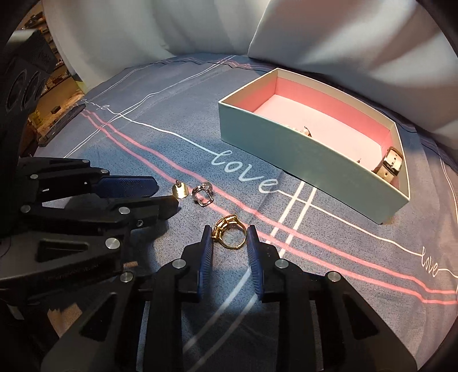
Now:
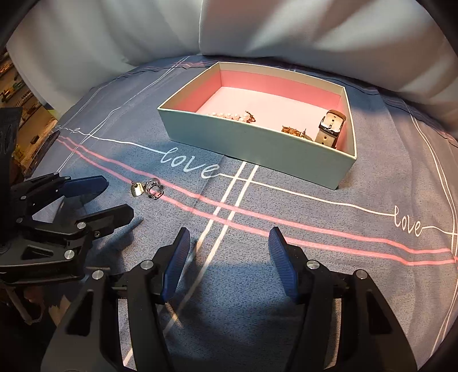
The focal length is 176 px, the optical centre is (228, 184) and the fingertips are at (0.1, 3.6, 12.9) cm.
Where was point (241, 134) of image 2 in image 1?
[309, 152]
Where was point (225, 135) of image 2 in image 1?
[291, 149]
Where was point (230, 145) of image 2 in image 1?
[292, 161]
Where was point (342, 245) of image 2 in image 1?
[383, 280]
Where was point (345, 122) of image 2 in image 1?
[402, 161]
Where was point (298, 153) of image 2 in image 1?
[361, 185]
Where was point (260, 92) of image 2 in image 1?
[314, 109]
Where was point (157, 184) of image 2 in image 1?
[207, 189]
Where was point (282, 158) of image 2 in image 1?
[344, 186]
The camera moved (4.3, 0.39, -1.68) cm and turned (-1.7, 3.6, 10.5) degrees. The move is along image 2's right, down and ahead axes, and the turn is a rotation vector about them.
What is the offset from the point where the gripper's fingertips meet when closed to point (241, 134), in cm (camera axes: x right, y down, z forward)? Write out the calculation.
In image 1: (309, 152)
Lens distortion: too large to triangulate
Depth by eye: about 15.0 cm
Right of the camera = (x - centre x) * depth / focal length = (241 - 228) * 15.0 / 176 = 1.1 cm
Down from the camera = (y - centre y) * depth / focal length = (134 - 184) * 15.0 / 176 = -4.3 cm
Offset = (right, down, depth) - fingertips = (1.1, -4.3, 15.0) - (0.1, 3.6, 12.9) = (1.0, -7.9, 2.1) cm
Between the fingers? no
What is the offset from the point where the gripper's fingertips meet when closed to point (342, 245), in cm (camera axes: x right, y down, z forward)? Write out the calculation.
In image 1: (383, 280)
Lens distortion: too large to triangulate
Depth by eye: about 11.4 cm
Right of the camera: about 9.2 cm
Down from the camera: about 4.9 cm
Offset = (right, down, depth) - fingertips = (9.2, 4.9, 11.4) - (0.1, 3.6, 12.9) = (9.1, 1.3, -1.5) cm
Between the fingers? no
